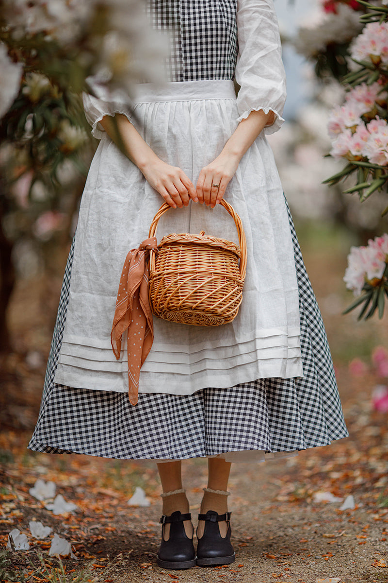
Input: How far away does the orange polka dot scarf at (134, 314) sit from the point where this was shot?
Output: 5.9 feet
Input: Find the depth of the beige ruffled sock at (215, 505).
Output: 6.4 feet
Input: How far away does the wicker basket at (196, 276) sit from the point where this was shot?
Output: 5.6 feet
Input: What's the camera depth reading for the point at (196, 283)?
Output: 5.6 feet
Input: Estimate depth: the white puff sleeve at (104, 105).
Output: 6.1 feet
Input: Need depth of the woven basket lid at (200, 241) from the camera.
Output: 5.7 feet
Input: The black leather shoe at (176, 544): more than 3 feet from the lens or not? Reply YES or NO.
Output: YES
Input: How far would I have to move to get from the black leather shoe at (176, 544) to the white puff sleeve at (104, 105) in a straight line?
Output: 3.1 feet
